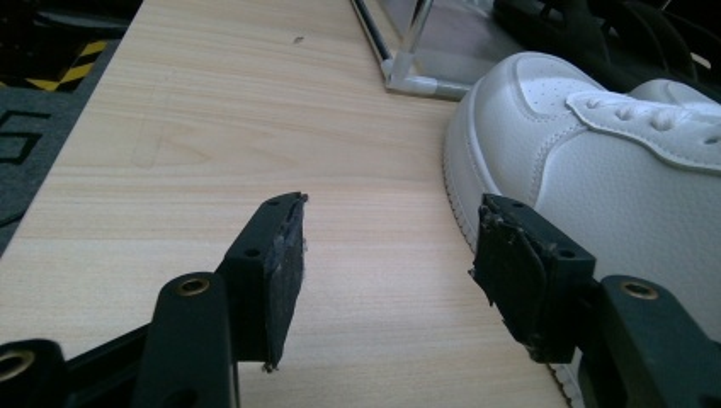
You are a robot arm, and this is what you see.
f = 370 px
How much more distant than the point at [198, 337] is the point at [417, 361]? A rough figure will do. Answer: 8 cm
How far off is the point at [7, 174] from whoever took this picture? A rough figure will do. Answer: 85 cm
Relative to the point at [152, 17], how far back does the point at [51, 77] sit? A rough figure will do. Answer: 84 cm
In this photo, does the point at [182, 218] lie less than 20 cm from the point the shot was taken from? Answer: yes
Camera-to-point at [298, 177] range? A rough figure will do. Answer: 18 cm
